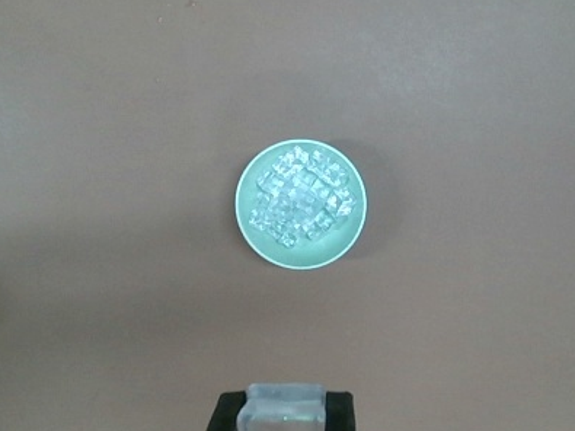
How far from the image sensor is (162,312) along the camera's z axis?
0.662 meters

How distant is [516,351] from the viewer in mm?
637

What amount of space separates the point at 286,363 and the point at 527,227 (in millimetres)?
317

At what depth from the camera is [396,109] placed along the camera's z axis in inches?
23.88

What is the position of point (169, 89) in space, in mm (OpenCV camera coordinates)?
(-128, -137, 623)

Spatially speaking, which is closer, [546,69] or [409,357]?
[546,69]

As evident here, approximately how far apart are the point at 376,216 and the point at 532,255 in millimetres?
182

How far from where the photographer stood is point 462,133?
0.604 m

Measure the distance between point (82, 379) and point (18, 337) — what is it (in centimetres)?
9.0

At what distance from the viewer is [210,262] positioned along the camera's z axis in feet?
2.128

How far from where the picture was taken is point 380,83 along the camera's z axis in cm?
60.4

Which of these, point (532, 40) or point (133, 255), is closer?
point (532, 40)

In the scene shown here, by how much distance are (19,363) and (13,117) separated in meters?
0.289

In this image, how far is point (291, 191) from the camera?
60.3 centimetres

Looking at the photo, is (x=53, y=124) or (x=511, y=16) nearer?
(x=511, y=16)

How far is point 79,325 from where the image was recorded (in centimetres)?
67.2

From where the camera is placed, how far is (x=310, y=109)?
61.4 centimetres

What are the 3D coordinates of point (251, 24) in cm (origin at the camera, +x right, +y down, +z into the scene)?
(-3.8, -20.5, 60.6)

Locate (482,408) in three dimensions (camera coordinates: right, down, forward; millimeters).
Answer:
(231, 229, 651)

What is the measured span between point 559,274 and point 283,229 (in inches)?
12.50

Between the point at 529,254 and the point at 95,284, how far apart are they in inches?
19.56
